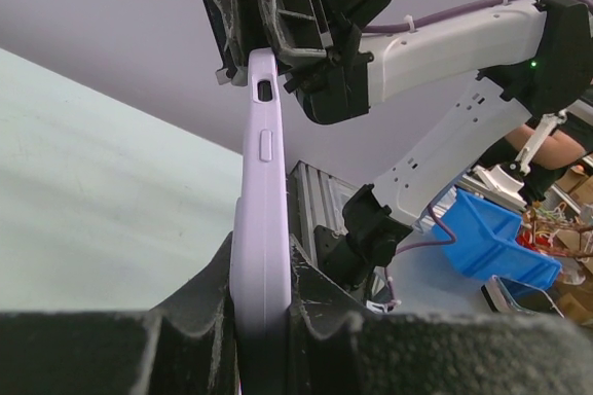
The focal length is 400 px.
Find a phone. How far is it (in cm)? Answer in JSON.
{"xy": [507, 296], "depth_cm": 74.8}
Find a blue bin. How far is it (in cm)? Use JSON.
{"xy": [486, 251], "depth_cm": 76.9}
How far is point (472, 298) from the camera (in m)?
0.76
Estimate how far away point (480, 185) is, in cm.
132.9
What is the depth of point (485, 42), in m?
0.38
